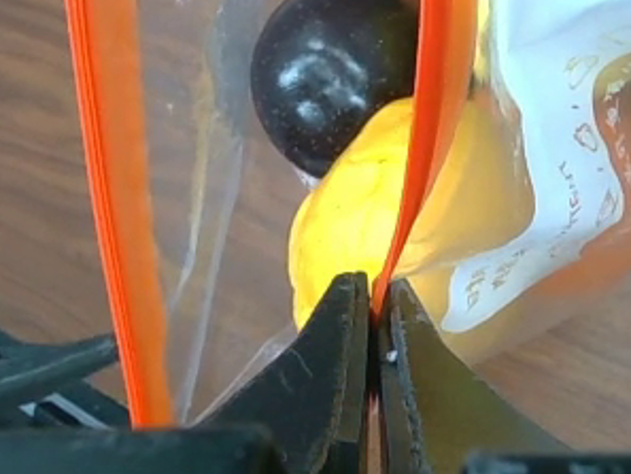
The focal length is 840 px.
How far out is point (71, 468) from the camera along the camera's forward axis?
35 mm

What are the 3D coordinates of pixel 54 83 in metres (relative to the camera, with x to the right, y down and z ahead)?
(-0.169, -0.100, 0.552)

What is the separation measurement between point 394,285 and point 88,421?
47.9 centimetres

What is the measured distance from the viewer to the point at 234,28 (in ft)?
1.49

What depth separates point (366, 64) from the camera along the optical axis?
0.24 meters

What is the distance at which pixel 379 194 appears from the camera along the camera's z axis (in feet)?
0.63

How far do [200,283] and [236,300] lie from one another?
24 millimetres

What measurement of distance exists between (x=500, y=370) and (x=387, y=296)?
0.889ft

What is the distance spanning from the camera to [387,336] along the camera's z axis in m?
0.11

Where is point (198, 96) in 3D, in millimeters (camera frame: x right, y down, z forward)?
(-65, -79, 475)

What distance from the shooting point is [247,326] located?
473 mm

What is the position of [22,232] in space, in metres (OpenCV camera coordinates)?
(-0.201, -0.004, 0.592)

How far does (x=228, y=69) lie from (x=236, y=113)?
0.99 inches

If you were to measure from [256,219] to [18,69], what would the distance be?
227 mm

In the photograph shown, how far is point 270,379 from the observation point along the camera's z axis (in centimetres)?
9.6

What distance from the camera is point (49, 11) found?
0.55 meters

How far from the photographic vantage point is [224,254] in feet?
1.56
